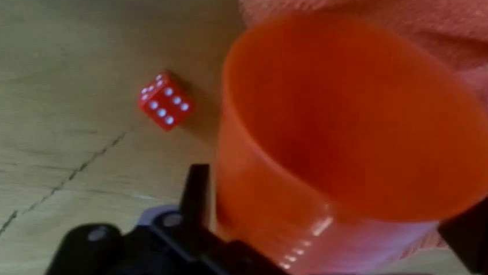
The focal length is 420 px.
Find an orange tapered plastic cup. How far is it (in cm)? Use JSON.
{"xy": [355, 92], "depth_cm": 14.8}
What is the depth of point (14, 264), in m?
0.181
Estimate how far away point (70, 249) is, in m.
0.102
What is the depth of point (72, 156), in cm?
16.7
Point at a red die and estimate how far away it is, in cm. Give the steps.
Location: (165, 104)
Endpoints: (149, 85), (180, 120)
Size in the image = sqrt((180 - 149)^2 + (120 - 85)^2) = 47 px
Physical size ≈ 1.7 cm
Depth = focal length * physical size / size in the image = 420 * 1.7 / 47 = 15.2 cm
